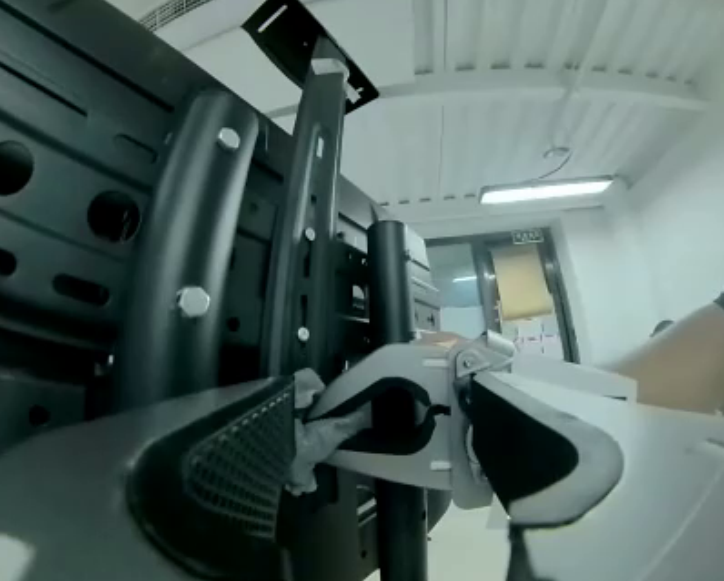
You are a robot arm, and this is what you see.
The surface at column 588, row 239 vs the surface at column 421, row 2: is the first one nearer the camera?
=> no
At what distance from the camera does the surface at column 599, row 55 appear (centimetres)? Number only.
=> 97
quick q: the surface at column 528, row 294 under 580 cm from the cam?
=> yes
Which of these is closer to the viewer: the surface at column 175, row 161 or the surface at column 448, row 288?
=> surface at column 175, row 161
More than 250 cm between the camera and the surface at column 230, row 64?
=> no
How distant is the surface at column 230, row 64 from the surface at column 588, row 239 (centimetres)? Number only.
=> 364
